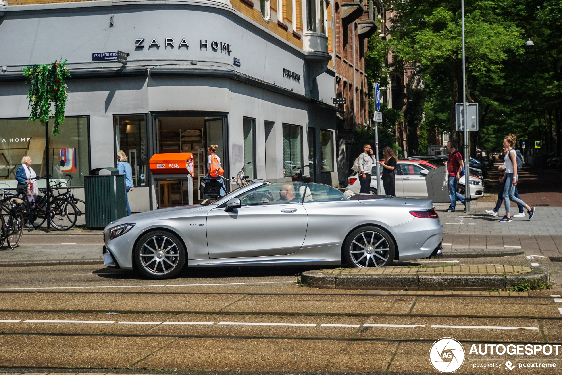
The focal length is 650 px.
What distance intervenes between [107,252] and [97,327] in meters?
2.91

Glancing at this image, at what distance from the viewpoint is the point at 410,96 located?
2564 inches

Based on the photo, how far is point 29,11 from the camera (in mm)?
17641

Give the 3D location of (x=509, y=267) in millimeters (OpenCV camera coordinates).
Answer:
(2761, 961, 7895)

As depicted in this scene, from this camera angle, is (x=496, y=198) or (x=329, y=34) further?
(x=329, y=34)

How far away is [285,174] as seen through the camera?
78.9 ft

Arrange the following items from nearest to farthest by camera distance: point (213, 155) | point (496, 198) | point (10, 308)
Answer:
point (10, 308) < point (213, 155) < point (496, 198)

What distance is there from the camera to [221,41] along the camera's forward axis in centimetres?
1812

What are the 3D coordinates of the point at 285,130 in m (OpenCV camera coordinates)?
(0.19, -2.14, 24.34)

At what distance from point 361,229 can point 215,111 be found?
1006 cm

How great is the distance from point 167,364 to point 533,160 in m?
72.4

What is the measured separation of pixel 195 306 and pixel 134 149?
11326 mm

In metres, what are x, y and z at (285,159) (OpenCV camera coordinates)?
(0.18, -1.04, 24.27)

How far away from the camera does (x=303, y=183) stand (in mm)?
9141

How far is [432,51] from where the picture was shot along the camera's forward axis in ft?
87.1

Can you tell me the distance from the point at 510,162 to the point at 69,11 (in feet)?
38.9

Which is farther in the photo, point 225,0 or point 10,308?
point 225,0

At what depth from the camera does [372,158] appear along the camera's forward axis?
732 inches

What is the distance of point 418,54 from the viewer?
2744cm

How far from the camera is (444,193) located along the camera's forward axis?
59.2 ft

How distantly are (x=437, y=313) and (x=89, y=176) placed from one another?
10308 millimetres

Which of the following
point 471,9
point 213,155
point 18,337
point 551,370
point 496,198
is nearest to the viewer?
point 551,370

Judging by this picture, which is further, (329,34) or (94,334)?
(329,34)
